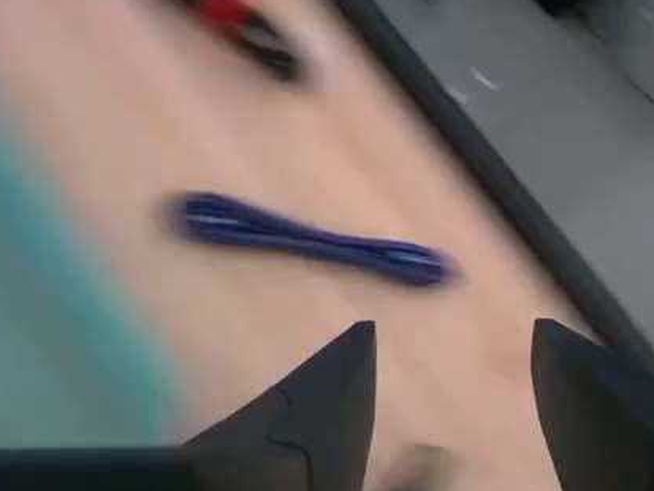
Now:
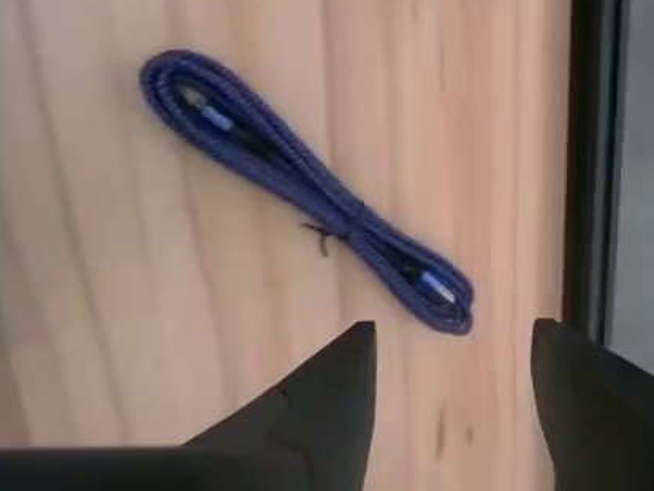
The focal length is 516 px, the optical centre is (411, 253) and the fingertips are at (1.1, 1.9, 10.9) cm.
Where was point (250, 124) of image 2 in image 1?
[246, 218]
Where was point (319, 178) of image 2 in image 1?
[296, 227]
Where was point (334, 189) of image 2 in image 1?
[311, 230]
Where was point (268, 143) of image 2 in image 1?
[258, 222]
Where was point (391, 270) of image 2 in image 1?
[365, 257]
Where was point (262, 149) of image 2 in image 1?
[257, 227]
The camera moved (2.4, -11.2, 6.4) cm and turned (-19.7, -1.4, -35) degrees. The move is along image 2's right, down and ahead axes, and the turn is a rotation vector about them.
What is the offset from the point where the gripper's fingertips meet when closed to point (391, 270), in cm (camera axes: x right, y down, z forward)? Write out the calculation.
Match in image 1: (365, 257)
Lens distortion: small
Corrected for the turn = (365, 257) rotated by (19.7, 1.4, 35) degrees = (436, 59)
Shift in y = 59 - 270 = -211 px
Pixels from centre = 59 - 253 = -194 px
Depth = (focal length * move down - pixels from centre * move ahead) / shift = (516 * (-11.2) - (-194) * 6.4) / (-211) = (-5779.2 - (-1241.6)) / (-211) = -4537.6 / (-211) = 21.5 cm
Right of the camera = (x - centre x) * depth / focal length = (391 - 411) * 21.5 / 516 = -0.8 cm
Down from the camera = (y - centre y) * depth / focal length = (270 - 253) * 21.5 / 516 = 0.7 cm
From the fingertips = (right, down, depth) - fingertips = (-0.8, 0.7, 21.5) - (1.1, 1.9, 10.9) = (-1.9, -1.2, 10.6) cm
Between the fingers? no
